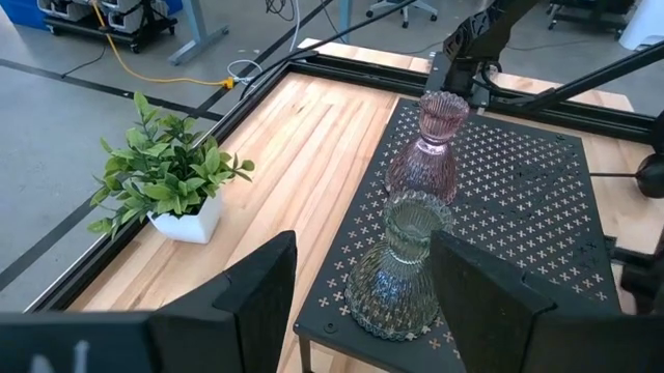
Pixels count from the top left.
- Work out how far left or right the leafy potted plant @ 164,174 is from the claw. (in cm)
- Something like 18.7 centimeters left.
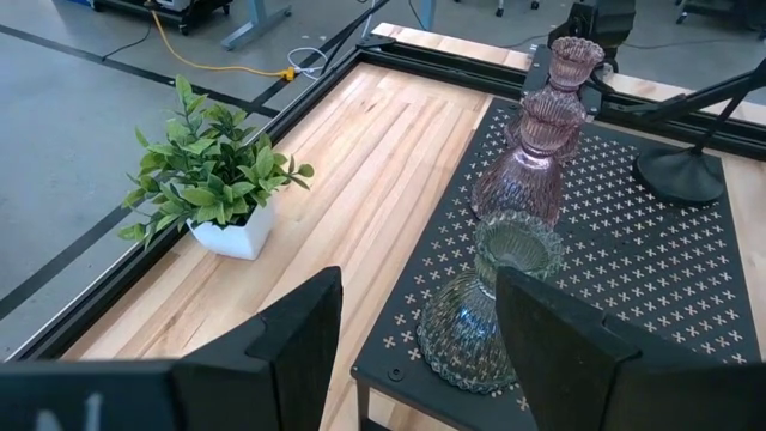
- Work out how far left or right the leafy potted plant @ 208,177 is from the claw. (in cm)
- Something like 16.1 centimeters left.
